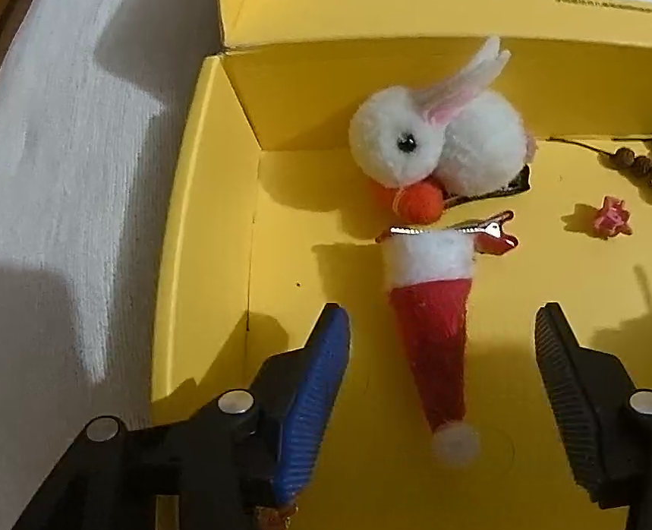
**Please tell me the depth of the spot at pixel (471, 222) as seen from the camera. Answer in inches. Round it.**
Close to 6 in.

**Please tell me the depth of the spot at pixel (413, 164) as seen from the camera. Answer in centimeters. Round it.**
13 cm or so.

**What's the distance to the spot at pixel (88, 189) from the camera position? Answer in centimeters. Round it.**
Roughly 17 cm.

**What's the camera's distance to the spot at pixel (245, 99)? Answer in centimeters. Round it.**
I'd say 15 cm.

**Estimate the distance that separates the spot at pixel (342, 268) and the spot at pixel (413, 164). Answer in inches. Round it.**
Estimated: 2 in.

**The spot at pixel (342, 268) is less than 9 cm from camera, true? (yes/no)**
No.

